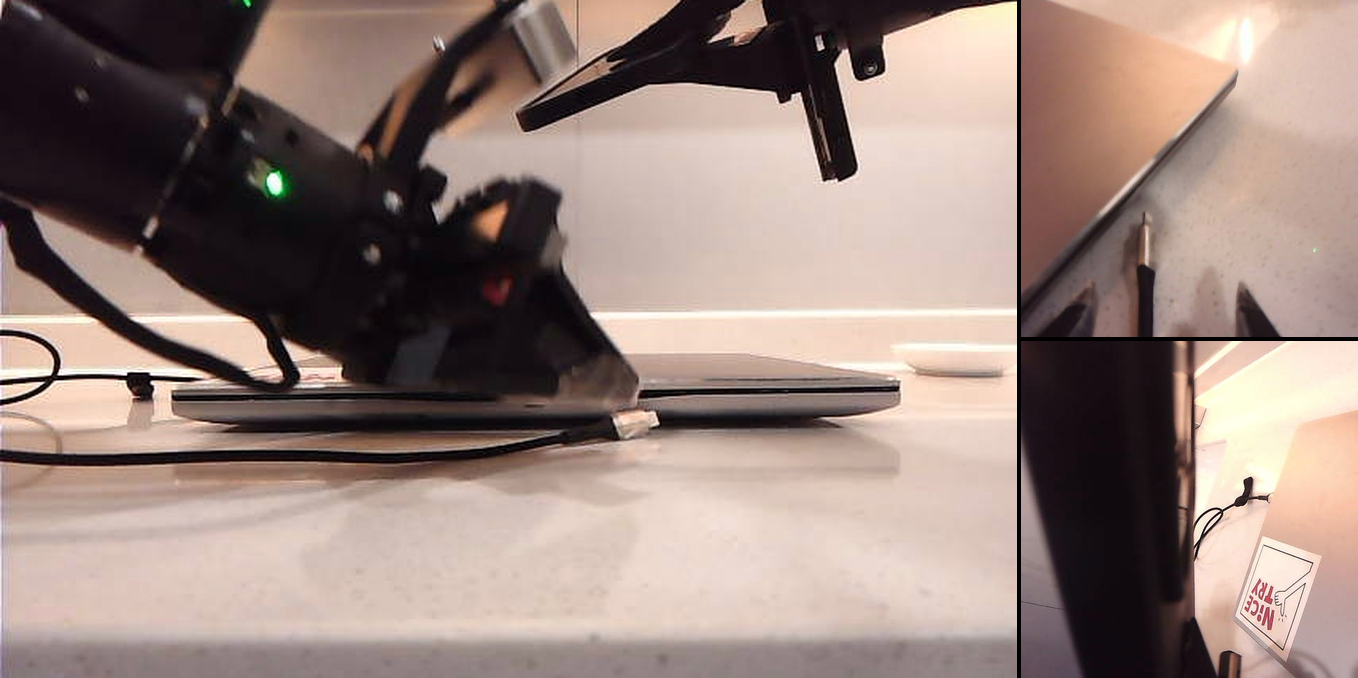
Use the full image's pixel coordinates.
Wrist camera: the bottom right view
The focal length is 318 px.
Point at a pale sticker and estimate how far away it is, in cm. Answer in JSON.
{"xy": [1277, 594], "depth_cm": 29.6}
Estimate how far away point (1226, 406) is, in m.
0.643
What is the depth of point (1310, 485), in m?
0.306
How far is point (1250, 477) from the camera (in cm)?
44.3
